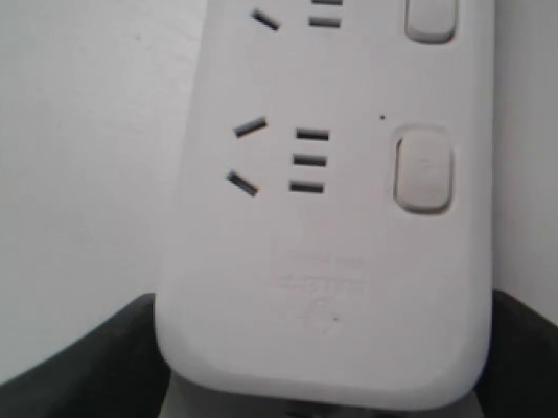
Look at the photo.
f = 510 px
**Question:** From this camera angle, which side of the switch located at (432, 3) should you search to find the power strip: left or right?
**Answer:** left

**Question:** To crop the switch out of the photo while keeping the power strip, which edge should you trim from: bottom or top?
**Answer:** top

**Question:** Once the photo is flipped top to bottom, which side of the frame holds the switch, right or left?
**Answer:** right

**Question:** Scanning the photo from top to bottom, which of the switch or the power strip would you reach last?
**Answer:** the power strip

